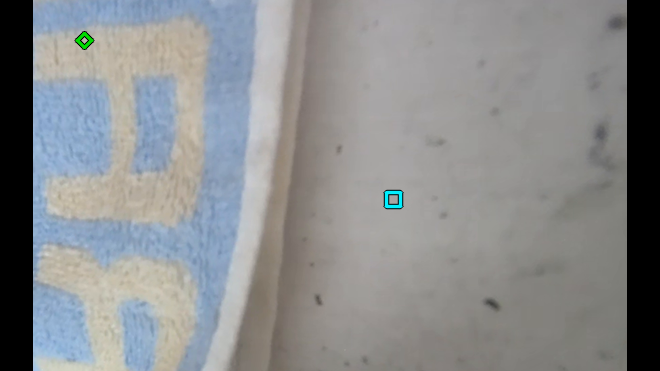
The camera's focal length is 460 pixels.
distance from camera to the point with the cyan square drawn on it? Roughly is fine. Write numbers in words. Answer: eighty-six millimetres
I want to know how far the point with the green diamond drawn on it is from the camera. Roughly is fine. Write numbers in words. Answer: eighty-two millimetres
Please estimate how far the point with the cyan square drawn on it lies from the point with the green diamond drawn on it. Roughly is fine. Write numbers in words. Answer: sixty-three millimetres
